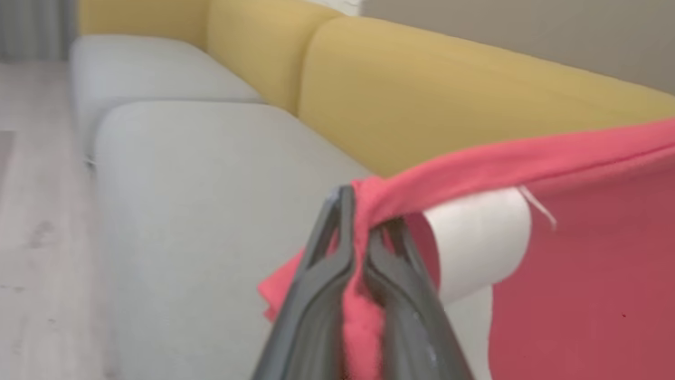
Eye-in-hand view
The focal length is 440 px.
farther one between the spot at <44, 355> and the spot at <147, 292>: The spot at <44, 355>.
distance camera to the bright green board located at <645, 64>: Not in frame.
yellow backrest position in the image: <430, 82>
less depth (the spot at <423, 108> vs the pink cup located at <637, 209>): Not in view.
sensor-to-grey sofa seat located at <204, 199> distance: 79.7 centimetres.
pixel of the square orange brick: Square orange brick not visible.
